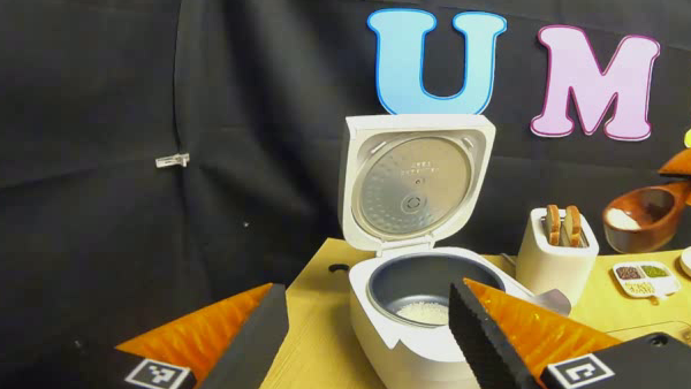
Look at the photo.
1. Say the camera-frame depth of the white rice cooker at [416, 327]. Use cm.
about 45.6 cm
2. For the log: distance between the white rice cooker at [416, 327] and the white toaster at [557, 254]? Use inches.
about 12.5 in
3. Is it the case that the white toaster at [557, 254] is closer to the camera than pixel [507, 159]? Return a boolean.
true
